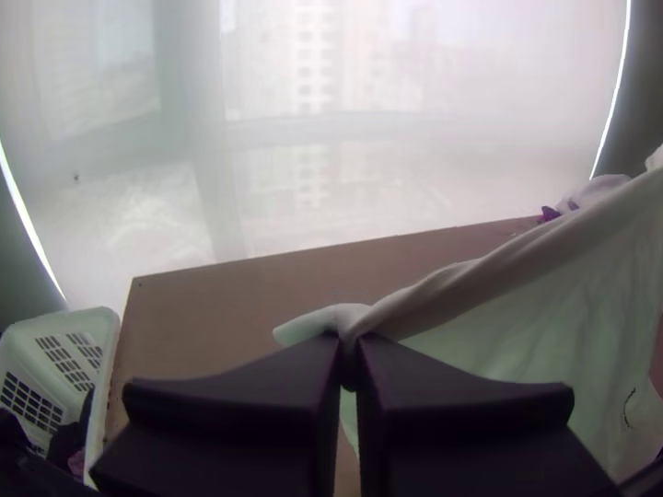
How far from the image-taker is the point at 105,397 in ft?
1.146

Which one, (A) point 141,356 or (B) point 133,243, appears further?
(B) point 133,243

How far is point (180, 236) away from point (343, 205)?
423 millimetres

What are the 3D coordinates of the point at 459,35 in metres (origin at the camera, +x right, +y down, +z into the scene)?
(0.287, -0.492, 0.564)

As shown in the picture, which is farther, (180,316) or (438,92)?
(438,92)

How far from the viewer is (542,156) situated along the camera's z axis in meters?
0.800

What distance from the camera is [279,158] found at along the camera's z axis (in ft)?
2.232

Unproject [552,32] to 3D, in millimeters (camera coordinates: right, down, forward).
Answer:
(589, -594, 549)

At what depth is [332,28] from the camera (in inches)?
20.25

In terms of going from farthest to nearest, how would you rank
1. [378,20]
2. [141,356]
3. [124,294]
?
[124,294], [378,20], [141,356]

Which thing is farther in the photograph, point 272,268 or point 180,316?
point 272,268

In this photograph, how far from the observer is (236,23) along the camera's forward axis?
47.4 cm

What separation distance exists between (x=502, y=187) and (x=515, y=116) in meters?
0.226

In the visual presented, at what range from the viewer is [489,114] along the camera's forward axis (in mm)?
700

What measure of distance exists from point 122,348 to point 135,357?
0.037 meters

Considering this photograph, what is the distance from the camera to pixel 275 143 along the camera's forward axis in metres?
0.656

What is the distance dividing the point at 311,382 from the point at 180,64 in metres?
0.657

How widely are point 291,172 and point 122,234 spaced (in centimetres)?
47.2

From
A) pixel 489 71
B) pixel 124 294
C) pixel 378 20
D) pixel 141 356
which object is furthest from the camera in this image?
pixel 124 294

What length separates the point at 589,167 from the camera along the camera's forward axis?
843 mm

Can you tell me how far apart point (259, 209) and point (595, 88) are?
1102 mm

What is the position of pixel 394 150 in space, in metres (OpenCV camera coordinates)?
(0.149, -0.235, 0.724)

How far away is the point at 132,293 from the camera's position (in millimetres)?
518
